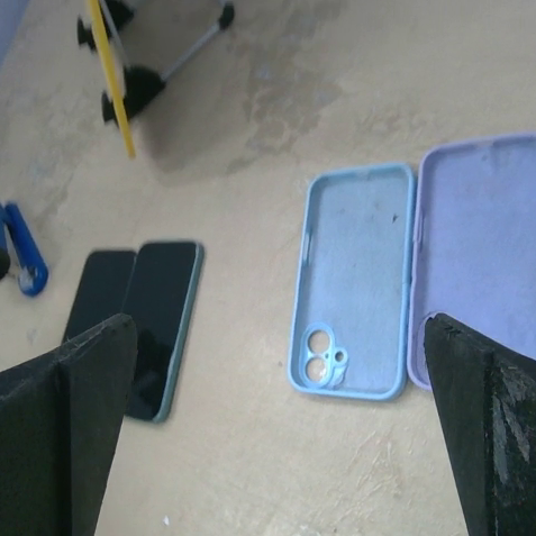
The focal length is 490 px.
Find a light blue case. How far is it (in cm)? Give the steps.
Position in the image: (354, 274)
Opposite edges: (345, 397), (357, 168)
Size in pixels = sqrt((357 - 345)^2 + (397 - 168)^2) = 229 px
Physical size: about 15.4 cm
Depth = focal length * physical size / size in pixels = 490 * 15.4 / 229 = 33.0 cm
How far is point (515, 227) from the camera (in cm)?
27.4
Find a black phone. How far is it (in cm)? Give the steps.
Position in the image: (162, 288)
Opposite edges: (133, 417), (172, 242)
Size in pixels = sqrt((172 - 133)^2 + (417 - 242)^2) = 179 px
Physical size: about 14.3 cm
Depth = focal length * physical size / size in pixels = 490 * 14.3 / 179 = 39.1 cm
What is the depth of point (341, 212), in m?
0.338
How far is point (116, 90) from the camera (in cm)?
37.1
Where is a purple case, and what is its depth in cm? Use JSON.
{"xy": [483, 257], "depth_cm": 27.8}
